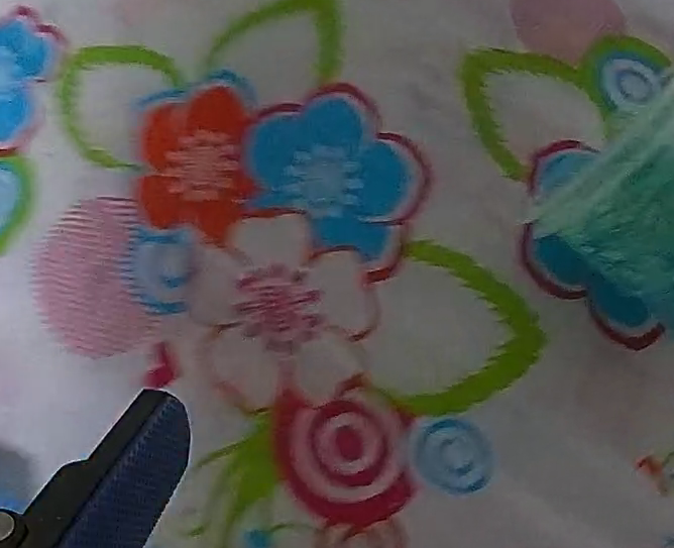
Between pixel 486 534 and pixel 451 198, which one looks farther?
pixel 451 198

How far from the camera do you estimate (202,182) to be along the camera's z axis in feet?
0.793

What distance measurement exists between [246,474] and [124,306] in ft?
0.258

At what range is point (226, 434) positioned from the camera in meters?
0.219

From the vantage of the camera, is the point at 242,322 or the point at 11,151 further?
the point at 11,151

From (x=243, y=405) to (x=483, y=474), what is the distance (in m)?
0.089

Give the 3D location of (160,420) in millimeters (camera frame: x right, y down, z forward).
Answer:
(-33, 27, 110)

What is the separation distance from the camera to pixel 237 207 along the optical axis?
0.238 m

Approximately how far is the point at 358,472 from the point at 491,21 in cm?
19.3

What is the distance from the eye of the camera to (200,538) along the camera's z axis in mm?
211

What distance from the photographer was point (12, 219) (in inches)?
9.69

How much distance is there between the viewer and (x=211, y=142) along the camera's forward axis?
0.805ft

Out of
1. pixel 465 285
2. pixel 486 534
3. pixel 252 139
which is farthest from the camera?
pixel 252 139

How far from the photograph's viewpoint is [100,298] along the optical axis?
23.4 cm

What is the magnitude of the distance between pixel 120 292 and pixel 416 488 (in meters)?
0.133

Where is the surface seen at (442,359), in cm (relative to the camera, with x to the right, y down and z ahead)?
(3.7, 3.1, 21.8)

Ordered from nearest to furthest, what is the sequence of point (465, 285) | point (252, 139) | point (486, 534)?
point (486, 534)
point (465, 285)
point (252, 139)

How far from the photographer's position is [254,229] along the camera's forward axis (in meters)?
0.235

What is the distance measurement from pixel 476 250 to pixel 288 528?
123mm

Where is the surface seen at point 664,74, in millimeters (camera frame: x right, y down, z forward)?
(143, -88, 236)

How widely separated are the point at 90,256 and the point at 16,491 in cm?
10.3

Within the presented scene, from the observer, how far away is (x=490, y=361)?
21.6 cm

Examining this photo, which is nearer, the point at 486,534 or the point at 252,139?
the point at 486,534
